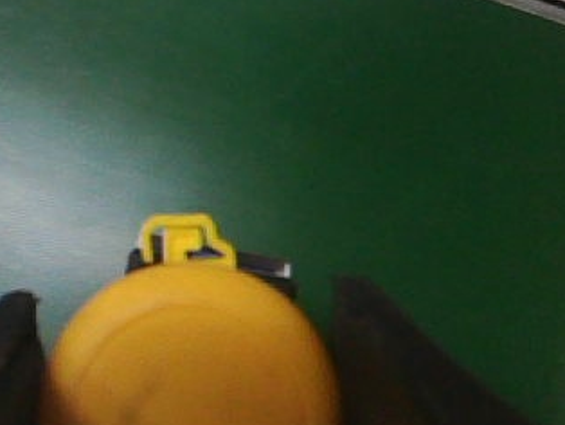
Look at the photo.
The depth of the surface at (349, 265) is 26.4 centimetres.
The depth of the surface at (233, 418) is 8.9 centimetres.
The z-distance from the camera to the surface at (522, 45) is 27.6 centimetres.
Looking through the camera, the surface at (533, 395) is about 26.8 centimetres away.
